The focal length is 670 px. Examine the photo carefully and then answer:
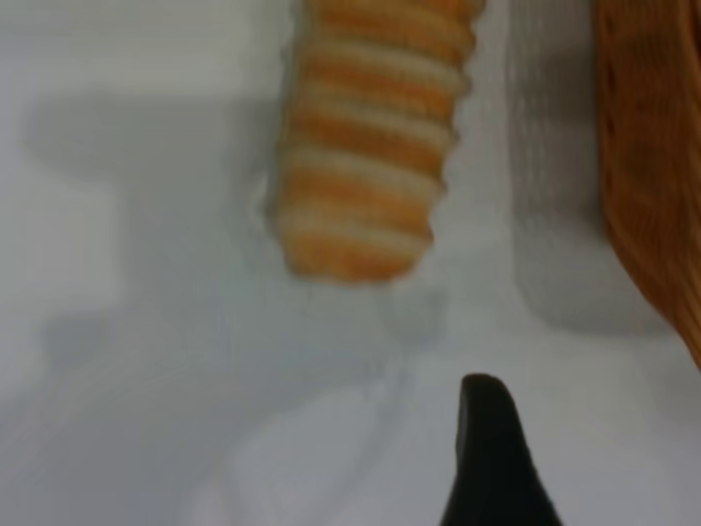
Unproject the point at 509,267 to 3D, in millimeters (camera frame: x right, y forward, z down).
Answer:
(67, 297, -1)

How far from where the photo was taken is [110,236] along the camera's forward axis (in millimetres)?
256

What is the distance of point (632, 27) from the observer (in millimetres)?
240

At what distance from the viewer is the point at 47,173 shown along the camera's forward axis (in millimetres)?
249

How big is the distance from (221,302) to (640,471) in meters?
0.214

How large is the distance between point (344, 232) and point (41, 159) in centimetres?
11.5

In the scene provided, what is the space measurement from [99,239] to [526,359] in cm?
18.7

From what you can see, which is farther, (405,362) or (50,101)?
(405,362)

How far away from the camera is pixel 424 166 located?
0.245 metres

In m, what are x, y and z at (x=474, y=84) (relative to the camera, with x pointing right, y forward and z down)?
(0.049, 0.286, -0.079)

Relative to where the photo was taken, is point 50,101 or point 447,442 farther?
point 447,442

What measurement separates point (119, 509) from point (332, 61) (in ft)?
0.622

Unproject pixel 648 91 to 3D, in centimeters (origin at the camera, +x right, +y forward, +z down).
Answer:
(9.9, 23.1, -6.1)

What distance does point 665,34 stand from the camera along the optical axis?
215 millimetres

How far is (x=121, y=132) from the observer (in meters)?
0.254

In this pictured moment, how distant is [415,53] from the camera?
0.788 ft

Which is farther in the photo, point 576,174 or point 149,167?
point 576,174

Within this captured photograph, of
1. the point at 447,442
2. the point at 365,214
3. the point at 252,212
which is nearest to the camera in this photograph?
the point at 365,214

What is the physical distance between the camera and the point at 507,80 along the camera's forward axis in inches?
11.38

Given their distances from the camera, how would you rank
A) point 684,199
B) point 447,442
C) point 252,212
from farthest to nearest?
point 447,442
point 252,212
point 684,199

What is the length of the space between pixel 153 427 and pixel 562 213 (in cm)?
19.6

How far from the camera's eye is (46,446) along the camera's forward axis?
25.7cm

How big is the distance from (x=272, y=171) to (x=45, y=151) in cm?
8.3
